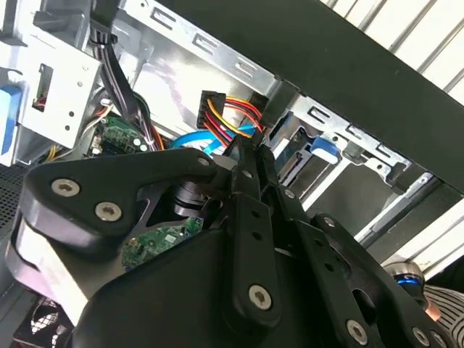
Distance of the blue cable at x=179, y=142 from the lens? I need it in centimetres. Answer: 20.3 centimetres.
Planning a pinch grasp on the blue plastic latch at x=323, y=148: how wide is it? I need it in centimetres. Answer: 1.1 centimetres.
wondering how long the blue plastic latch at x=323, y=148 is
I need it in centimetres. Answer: 1.7 centimetres.
